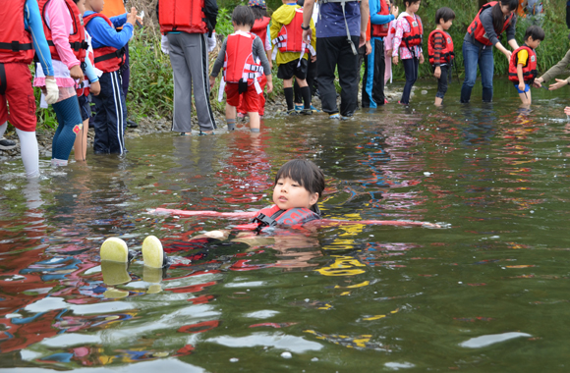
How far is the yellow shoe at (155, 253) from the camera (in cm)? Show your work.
Opposite edges: (153, 235), (153, 268)
Actual size across the view ≈ 17.6 cm
Size in pixels = 268 − 235 = 33 px
Focal length ≈ 620 px
Depth = focal length × actual size ÷ size in pixels = 620 × 17.6 ÷ 33 = 330.7 cm
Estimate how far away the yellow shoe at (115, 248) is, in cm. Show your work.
Opposite edges: (100, 250), (128, 250)
Actual size across the view ≈ 15.6 cm
Size in pixels = 128 − 100 = 28 px
Depth = focal length × actual size ÷ size in pixels = 620 × 15.6 ÷ 28 = 345.4 cm
